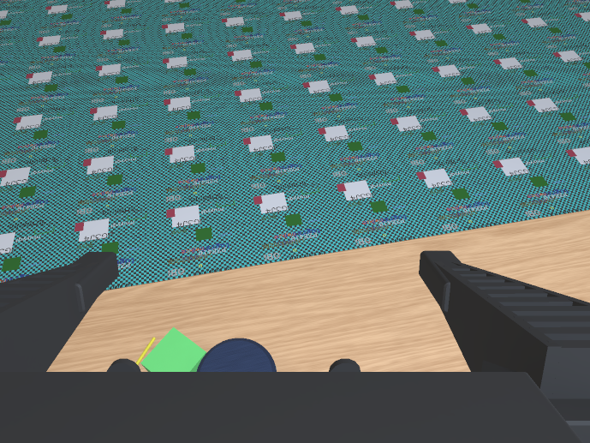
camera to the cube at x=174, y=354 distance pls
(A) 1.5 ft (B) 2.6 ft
A

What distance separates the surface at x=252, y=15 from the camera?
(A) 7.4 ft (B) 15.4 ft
A

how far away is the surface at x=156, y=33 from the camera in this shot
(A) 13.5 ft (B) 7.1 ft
B

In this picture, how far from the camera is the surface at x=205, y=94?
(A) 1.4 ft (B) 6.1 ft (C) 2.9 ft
B

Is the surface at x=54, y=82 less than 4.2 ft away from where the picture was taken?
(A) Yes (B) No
B

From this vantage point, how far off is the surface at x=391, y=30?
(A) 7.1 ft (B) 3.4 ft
A

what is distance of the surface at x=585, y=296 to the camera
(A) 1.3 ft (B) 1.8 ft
B

